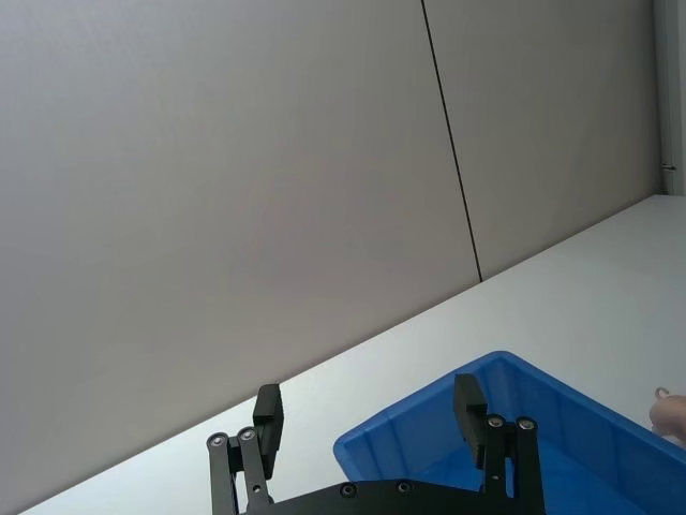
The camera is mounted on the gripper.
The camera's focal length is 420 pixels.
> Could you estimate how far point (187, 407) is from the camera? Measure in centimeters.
52.8 centimeters
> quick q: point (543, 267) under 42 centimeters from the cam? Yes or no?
no
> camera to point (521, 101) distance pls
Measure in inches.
25.1 inches
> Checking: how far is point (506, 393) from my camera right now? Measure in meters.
0.378 meters
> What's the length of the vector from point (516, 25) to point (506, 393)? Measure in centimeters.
52.0 centimeters
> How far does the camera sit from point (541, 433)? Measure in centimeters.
35.7 centimeters
